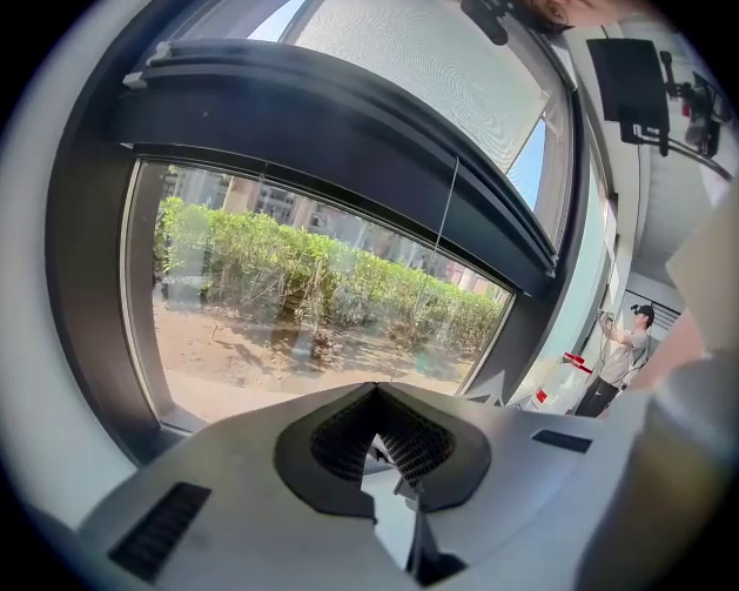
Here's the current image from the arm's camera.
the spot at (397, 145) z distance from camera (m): 0.147
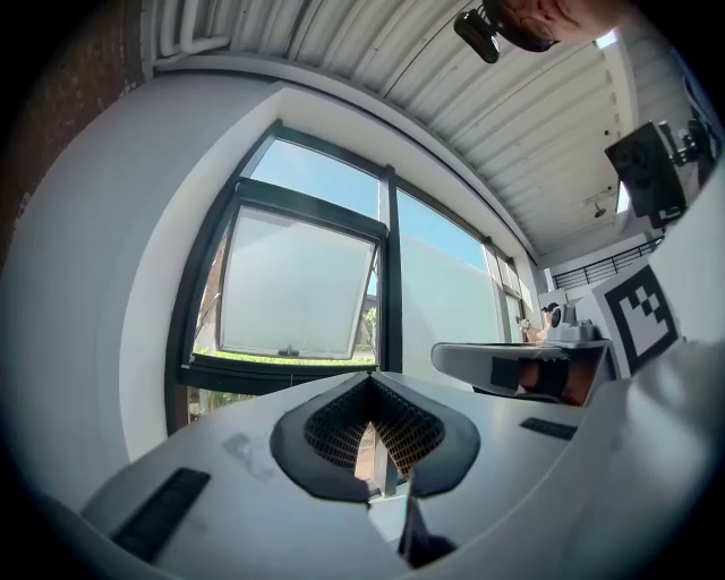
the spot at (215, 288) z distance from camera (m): 0.700
